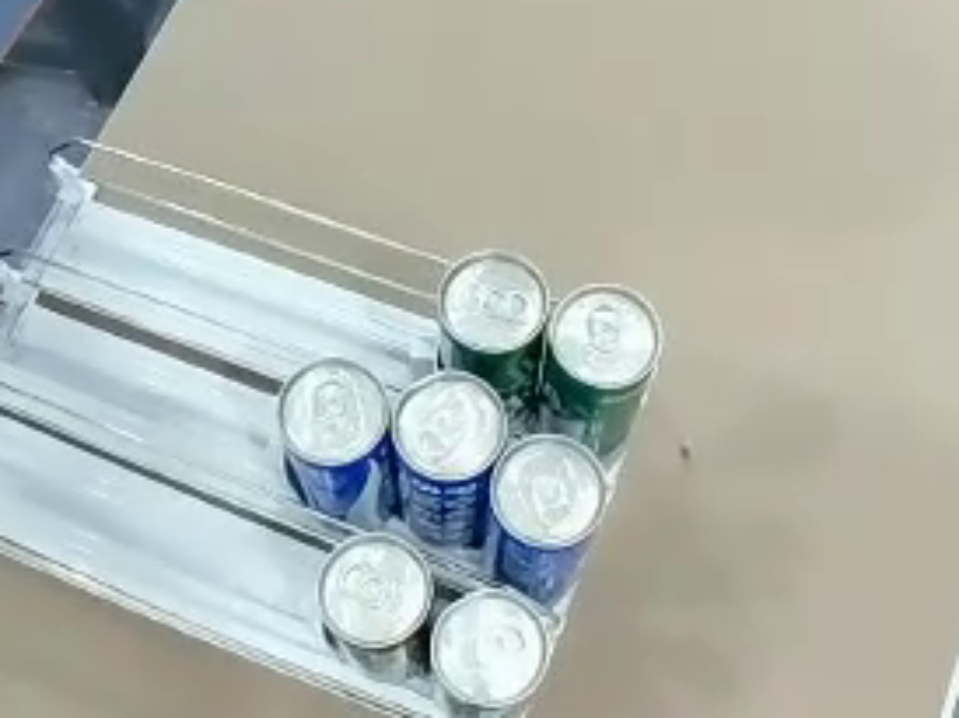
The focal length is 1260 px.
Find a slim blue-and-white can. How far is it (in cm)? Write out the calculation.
Location: (446, 432)
Edges: (397, 460), (495, 460)
Apparent size = 495 - 397 = 98 px
Actual size: about 4.3 cm
Distance = focal length * actual size / apparent size = 1260 * 4.3 / 98 = 55.3 cm
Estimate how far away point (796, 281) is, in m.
0.718
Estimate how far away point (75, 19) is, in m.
1.719
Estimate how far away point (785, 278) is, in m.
0.718
